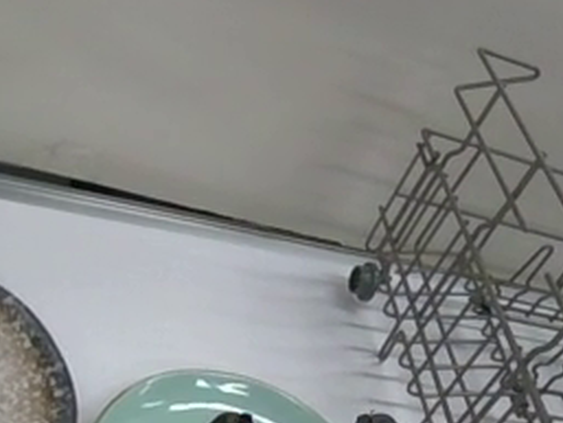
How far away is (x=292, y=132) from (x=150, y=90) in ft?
0.425

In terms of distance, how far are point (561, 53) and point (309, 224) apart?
0.916ft

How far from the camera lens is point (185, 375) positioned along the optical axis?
1.952 feet

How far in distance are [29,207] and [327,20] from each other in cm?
28.3

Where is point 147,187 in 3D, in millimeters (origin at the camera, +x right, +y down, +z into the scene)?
(-118, -19, 786)

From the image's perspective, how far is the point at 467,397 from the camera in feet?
2.268

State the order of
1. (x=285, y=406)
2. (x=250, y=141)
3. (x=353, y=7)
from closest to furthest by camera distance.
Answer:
1. (x=285, y=406)
2. (x=353, y=7)
3. (x=250, y=141)

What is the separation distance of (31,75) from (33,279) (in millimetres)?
168

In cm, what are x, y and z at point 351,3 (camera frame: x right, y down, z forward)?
(5.8, -16.4, 71.5)

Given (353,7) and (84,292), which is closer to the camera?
(84,292)

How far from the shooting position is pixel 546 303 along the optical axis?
87.7cm

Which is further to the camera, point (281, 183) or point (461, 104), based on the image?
point (281, 183)

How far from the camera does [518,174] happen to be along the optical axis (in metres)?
0.850

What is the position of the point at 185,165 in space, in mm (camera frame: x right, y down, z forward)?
(-84, -38, 778)

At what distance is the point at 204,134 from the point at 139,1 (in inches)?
5.07

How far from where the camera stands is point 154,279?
69.0 cm

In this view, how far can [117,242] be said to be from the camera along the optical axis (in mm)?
711

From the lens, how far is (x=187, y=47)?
2.341 feet

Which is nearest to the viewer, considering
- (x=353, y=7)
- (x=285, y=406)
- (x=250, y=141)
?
(x=285, y=406)

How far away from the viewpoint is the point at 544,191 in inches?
34.34

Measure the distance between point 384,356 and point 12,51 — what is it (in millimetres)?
379

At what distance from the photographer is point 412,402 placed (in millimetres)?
686
